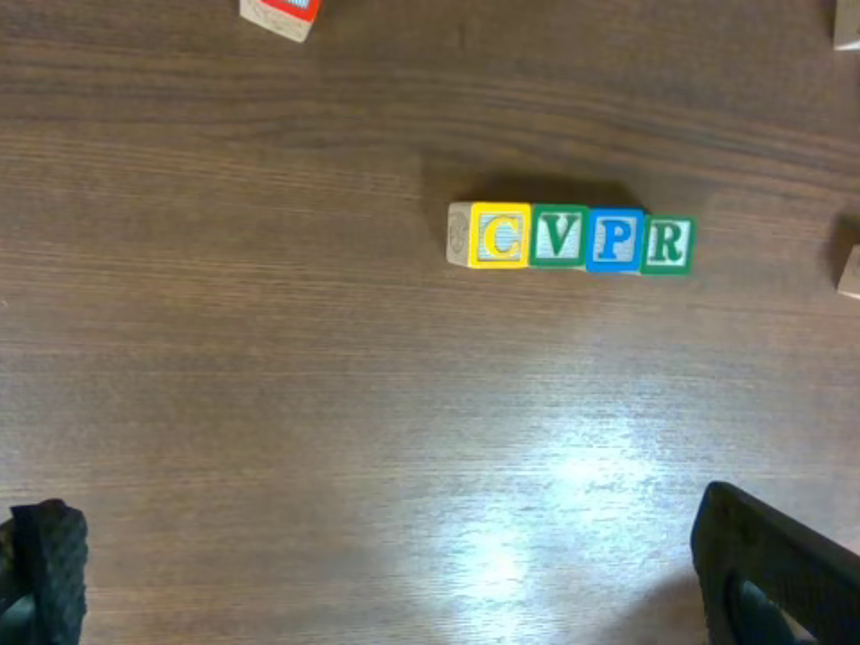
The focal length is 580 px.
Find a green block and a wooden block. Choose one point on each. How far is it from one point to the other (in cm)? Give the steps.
Green block: pixel (559, 224), depth ≈ 27.4 cm
Wooden block: pixel (488, 226), depth ≈ 26.7 cm
Gap across the image ≈ 3.5 cm
Depth gap = 27.4 - 26.7 = 0.7 cm
Total distance = √(gap across the image² + depth gap²) = √(3.5² + 0.7²) = 3.6 cm
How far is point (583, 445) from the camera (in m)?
0.34
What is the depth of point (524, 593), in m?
0.08
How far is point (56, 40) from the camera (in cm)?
24.1
